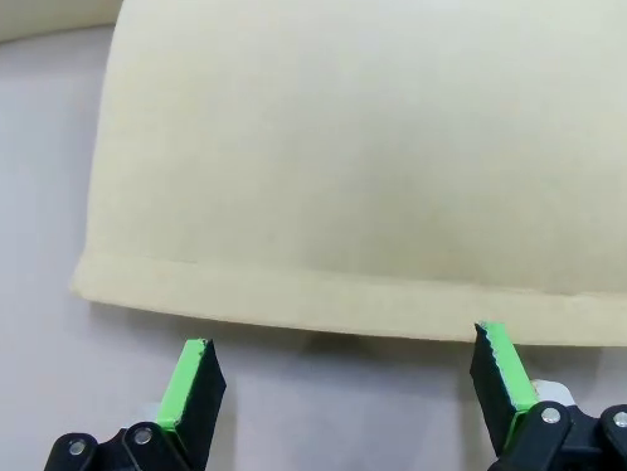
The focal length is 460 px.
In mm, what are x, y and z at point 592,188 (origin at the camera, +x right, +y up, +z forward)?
(102, 17, 145)

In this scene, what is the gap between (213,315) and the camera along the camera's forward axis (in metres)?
0.15

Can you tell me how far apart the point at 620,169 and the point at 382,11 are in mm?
109

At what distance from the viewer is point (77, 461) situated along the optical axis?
84 mm

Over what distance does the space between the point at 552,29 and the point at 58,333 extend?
247 mm

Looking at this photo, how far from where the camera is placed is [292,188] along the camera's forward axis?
16.0cm

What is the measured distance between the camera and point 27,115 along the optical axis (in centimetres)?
24.0

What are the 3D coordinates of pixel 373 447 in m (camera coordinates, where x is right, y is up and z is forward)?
(0.022, -0.080, 0.158)

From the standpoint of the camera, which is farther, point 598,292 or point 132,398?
point 132,398

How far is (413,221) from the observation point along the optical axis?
15.6cm

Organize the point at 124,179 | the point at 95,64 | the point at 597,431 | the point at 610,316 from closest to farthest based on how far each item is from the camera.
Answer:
1. the point at 597,431
2. the point at 610,316
3. the point at 124,179
4. the point at 95,64

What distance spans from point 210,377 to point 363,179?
83 mm

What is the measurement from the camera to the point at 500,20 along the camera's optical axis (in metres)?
0.15

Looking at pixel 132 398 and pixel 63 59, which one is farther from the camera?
pixel 63 59

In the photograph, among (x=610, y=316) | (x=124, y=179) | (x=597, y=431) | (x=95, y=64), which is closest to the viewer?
(x=597, y=431)

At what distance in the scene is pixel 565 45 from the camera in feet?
0.49

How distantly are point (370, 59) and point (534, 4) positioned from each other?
0.248ft

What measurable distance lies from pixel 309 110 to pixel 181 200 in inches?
2.25

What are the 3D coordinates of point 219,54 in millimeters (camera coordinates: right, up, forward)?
(-36, 69, 162)

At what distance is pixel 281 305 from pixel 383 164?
6.0 cm

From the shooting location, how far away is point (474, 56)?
0.15 metres

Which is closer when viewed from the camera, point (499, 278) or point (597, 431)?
point (597, 431)

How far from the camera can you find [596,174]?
14.5 centimetres
